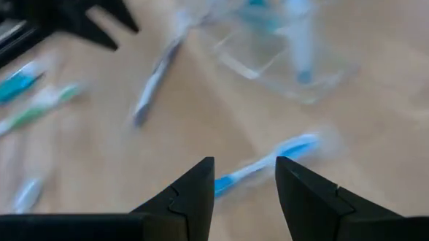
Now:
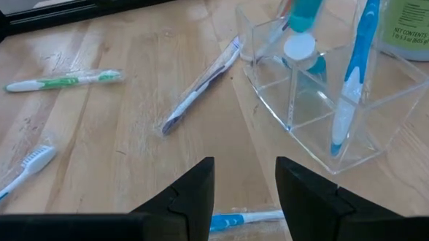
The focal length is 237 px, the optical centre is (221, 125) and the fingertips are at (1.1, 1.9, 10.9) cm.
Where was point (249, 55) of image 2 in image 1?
[197, 18]
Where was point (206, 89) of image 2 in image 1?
[166, 66]
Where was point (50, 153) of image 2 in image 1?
[37, 184]
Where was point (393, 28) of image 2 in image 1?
out of view
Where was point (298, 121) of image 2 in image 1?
[262, 63]
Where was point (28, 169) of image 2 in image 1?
[21, 206]
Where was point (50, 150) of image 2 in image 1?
[36, 181]
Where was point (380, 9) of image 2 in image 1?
out of view
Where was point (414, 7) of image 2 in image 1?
out of view
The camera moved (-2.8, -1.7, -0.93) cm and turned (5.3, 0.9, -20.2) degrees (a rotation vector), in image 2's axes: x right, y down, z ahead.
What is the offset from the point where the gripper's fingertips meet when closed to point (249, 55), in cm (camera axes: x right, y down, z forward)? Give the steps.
Same point in image 1: (197, 18)
Lens distortion: small
Without the rotation = (197, 18) rotated by (-5.3, -0.9, 20.2) degrees = (228, 41)
Disparity in x = 228 - 249 = -21 px
Pixels from centre = 228 - 221 = 7 px
Depth = (focal length * move right - pixels from centre * move ahead) / disparity = (237 * (-2.8) - 7 * (-0.93)) / (-21) = (-663.6 - (-6.51)) / (-21) = -657.09 / (-21) = 31.3 cm
Right of the camera ~ 3.6 cm
Down from the camera ~ -9.4 cm
From the fingertips = (right, down, depth) - fingertips = (3.6, -9.4, 31.3) - (1.1, 1.9, 10.9) = (2.5, -11.3, 20.4) cm
Between the fingers? no
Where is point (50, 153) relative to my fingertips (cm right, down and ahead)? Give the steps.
Same point in image 1: (37, 184)
Lens distortion: small
Without the rotation = (37, 184) rotated by (-5.3, -0.9, 20.2) degrees = (15, 138)
Disparity in x = 15 - 50 = -35 px
Pixels from centre = 15 - 221 = -206 px
Depth = (focal length * move right - pixels from centre * move ahead) / disparity = (237 * (-2.8) - (-206) * (-0.93)) / (-35) = (-663.6 - 191.58) / (-35) = -855.18 / (-35) = 24.4 cm
Right of the camera ~ -17.9 cm
Down from the camera ~ 2.9 cm
From the fingertips = (right, down, depth) - fingertips = (-17.9, 2.9, 24.4) - (1.1, 1.9, 10.9) = (-19.0, 1.0, 13.5) cm
Between the fingers? no
